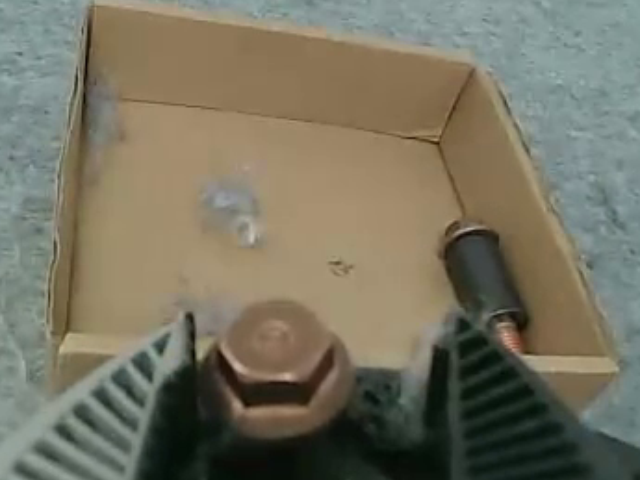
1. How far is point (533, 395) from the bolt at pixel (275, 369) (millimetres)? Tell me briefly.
~33 millimetres
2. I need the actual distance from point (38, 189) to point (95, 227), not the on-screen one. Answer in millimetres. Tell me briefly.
~44 millimetres
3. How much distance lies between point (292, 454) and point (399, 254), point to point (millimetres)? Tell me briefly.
Around 272 millimetres, point to point.
